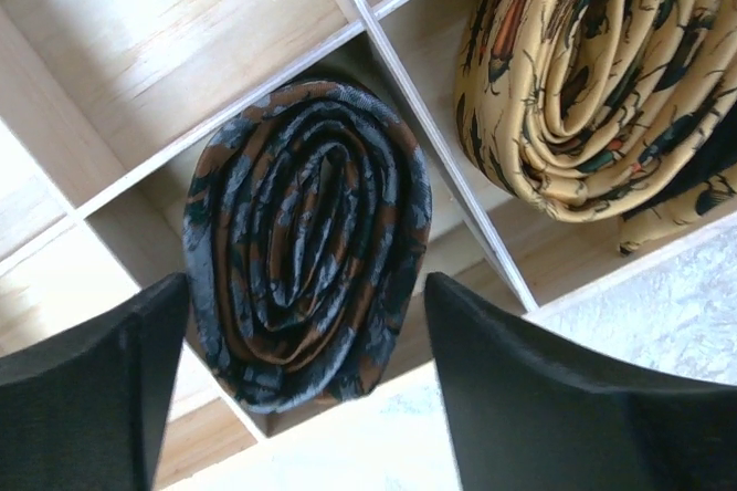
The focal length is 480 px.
Give me the width of the fabric at column 311, row 202, please.
2.8 inches
